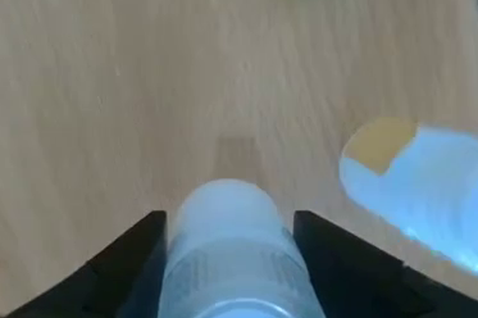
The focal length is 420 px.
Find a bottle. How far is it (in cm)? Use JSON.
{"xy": [472, 194], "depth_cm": 9.6}
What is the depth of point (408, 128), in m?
0.13
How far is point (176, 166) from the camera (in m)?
0.15
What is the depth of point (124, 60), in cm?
14.3
